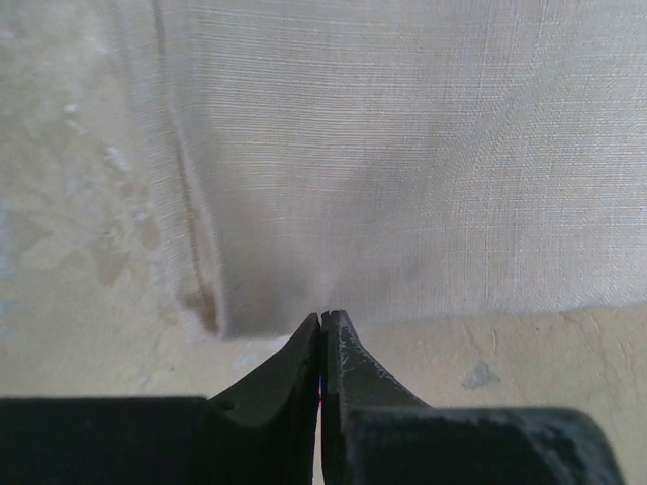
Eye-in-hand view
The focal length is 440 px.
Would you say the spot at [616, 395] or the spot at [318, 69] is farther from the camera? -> The spot at [616, 395], by depth.
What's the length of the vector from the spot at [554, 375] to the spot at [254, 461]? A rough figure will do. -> approx 0.19 m
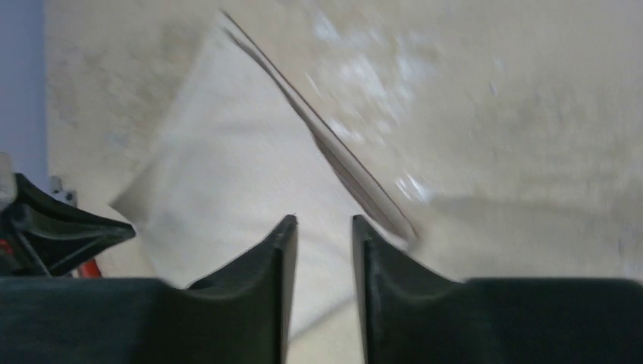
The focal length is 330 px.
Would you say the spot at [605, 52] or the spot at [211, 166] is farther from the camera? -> The spot at [211, 166], by depth.
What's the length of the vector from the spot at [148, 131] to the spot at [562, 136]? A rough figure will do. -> approx 0.38 m
